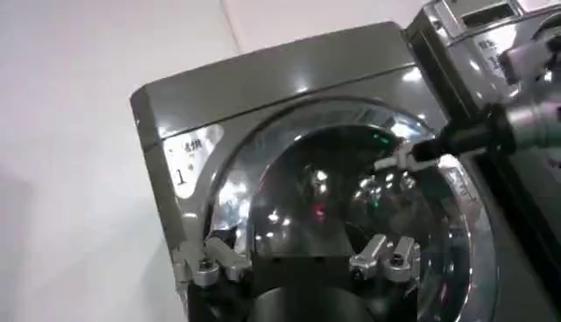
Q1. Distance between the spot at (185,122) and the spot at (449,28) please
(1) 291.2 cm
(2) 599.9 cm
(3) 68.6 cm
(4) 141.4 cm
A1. (3)

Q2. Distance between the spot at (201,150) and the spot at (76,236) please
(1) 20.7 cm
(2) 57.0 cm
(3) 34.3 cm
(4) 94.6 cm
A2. (4)

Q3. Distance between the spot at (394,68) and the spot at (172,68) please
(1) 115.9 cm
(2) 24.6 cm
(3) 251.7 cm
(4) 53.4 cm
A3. (1)

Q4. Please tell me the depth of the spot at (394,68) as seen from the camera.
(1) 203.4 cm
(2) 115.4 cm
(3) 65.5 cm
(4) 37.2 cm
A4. (3)

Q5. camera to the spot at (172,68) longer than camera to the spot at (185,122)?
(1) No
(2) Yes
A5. (2)

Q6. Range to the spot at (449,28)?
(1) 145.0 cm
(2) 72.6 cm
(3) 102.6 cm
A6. (2)

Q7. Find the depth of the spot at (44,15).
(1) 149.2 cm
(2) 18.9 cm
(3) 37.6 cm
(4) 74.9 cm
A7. (1)

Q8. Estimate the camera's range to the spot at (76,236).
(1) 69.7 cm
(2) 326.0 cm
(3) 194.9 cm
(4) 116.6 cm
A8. (4)

